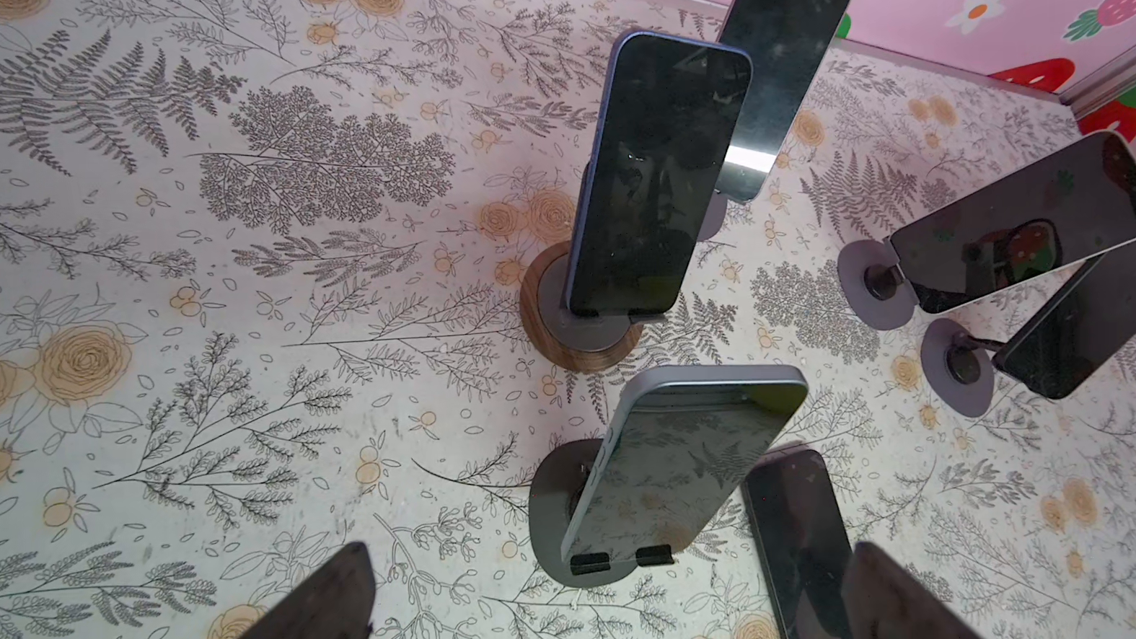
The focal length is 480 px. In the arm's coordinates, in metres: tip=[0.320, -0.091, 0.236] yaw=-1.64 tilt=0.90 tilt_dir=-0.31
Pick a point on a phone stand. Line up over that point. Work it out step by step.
Phone stand: at (583, 343)
Where the gripper would land: (503, 530)
Error right in the image ≈ 0.044 m
Error up in the image ≈ 0.110 m
Image right, in the arm's axes = (cos(yaw), sin(yaw)) = (cos(-1.64), sin(-1.64)) = (-0.069, -0.998)
Image up, in the arm's axes = (-sin(yaw), cos(yaw)) = (0.998, -0.069)
Move = error right × image right + error up × image up = 0.044 × (-0.069, -0.998) + 0.110 × (0.998, -0.069) = (0.107, -0.052) m
Goal = tip + move = (0.320, -0.091) + (0.107, -0.052) = (0.427, -0.143) m
Distance to move = √(0.107² + (-0.052)²) = 0.119 m
Lined up before moving (within 0.02 m)? 0.119 ≥ 0.02, so no
